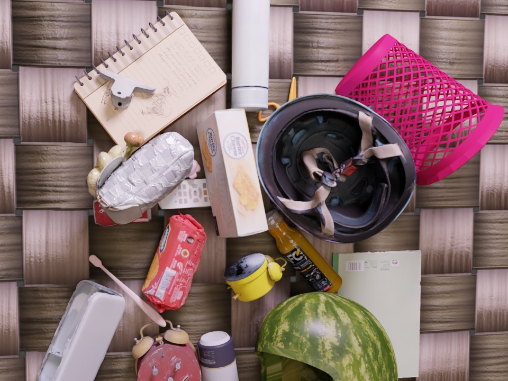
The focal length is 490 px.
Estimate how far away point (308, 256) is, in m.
0.868
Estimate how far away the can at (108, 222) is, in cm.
84.8
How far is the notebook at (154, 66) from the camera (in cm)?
84.3
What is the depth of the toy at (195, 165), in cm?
85.9
